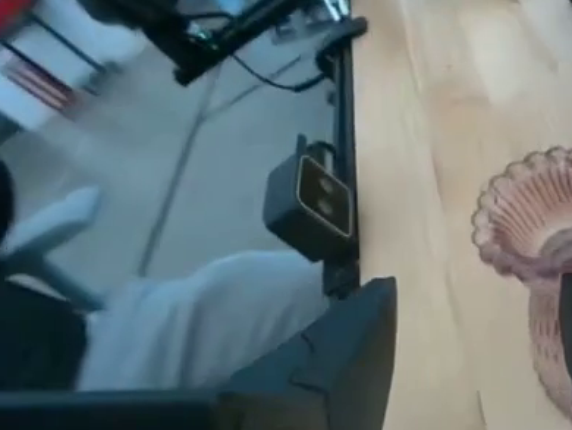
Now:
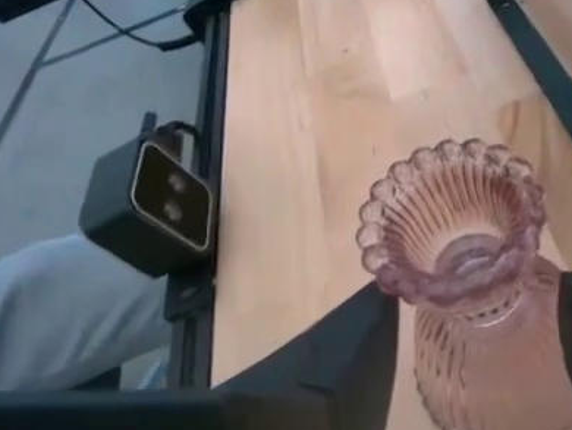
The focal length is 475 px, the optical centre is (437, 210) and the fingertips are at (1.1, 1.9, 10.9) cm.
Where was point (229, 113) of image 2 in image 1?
[357, 132]
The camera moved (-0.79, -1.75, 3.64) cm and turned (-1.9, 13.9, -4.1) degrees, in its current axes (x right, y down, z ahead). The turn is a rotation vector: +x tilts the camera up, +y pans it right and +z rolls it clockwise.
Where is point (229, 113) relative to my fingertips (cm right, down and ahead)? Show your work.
In image 1: (357, 132)
Lens distortion: small
Corrected for the turn = (357, 132) rotated by (1.9, -13.9, 4.1) degrees = (237, 99)
Shift in y = 99 - 113 = -14 px
Pixels from centre = 99 - 210 = -111 px
Depth = (focal length · move down - pixels from centre · move ahead) / shift = (475 · (-1.75) - (-111) · 3.64) / (-14) = (-831.25 - (-404.04)) / (-14) = -427.21 / (-14) = 30.5 cm
Right of the camera = (x - centre x) · depth / focal length = (229 - 437) · 30.5 / 475 = -13.4 cm
Down from the camera = (y - centre y) · depth / focal length = (113 - 210) · 30.5 / 475 = -6.2 cm
From the fingertips = (right, down, depth) - fingertips = (-13.4, -6.2, 30.5) - (1.1, 1.9, 10.9) = (-14.5, -8.1, 19.6) cm
If I closed now, would that point be between the fingertips? no
